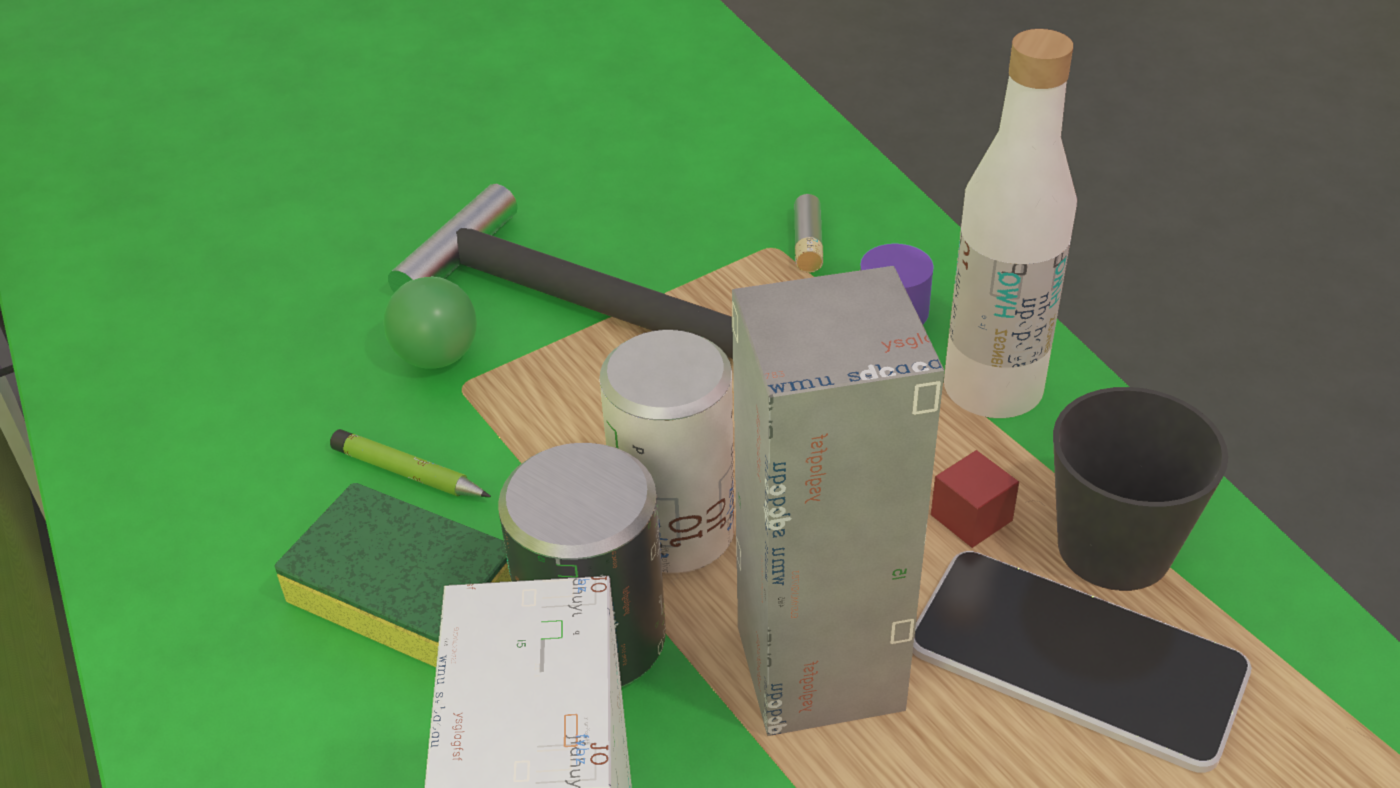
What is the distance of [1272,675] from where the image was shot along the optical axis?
73.4 cm

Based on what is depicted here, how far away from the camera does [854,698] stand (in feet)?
2.321

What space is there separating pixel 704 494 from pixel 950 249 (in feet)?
1.087

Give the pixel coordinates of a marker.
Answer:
(404, 464)

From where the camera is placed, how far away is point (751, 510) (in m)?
0.653

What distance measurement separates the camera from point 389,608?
744 mm

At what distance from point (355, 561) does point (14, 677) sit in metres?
0.691

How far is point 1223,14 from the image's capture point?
2.576 m

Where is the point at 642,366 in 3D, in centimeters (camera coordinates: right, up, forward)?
(-2.9, 1.4, 73.3)

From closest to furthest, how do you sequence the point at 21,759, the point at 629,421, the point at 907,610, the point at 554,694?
the point at 554,694 → the point at 907,610 → the point at 629,421 → the point at 21,759

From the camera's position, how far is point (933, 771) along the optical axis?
0.699m

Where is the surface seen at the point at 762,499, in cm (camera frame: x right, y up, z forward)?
(2.6, -4.4, 61.7)

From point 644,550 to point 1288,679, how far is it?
0.329 meters

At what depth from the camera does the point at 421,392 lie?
0.906 meters

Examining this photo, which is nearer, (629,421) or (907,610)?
(907,610)

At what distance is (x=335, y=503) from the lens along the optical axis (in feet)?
2.619

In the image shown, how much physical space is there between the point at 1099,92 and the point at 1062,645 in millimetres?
1831

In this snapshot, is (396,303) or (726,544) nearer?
(726,544)
